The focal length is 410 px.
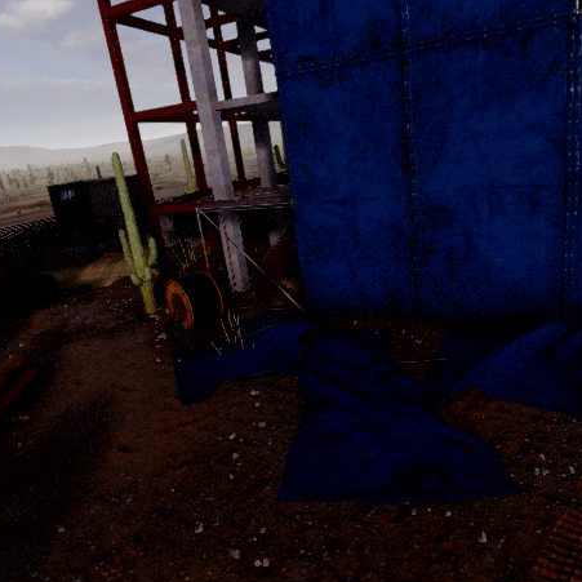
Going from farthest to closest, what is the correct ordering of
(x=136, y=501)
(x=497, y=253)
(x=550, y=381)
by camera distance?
(x=497, y=253), (x=550, y=381), (x=136, y=501)

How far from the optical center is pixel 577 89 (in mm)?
9182

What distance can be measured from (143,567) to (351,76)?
39.0ft

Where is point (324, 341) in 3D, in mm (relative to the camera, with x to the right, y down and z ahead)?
(1046, 1446, 12564)

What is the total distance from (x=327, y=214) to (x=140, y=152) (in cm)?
984

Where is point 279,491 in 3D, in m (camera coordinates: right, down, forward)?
(-0.17, 3.48, 7.78)

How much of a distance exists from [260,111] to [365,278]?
401 inches

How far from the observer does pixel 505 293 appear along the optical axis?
11.8m

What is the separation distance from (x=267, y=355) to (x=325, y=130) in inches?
274

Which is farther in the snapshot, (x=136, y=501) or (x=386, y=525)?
(x=136, y=501)

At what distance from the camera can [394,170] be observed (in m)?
11.7

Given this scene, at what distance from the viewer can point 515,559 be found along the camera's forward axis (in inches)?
236

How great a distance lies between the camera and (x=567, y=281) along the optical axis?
10.9 m

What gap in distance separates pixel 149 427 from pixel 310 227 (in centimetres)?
736

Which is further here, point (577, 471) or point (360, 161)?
point (360, 161)

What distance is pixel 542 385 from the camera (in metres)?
9.12

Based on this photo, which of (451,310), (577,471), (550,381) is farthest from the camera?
(451,310)

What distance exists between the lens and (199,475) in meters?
8.56

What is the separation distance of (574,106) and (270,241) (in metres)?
14.4

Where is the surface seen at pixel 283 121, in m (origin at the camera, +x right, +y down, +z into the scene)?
(-0.23, -5.38, 12.60)

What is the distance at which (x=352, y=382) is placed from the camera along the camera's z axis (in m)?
10.3

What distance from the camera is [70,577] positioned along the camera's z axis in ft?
23.1
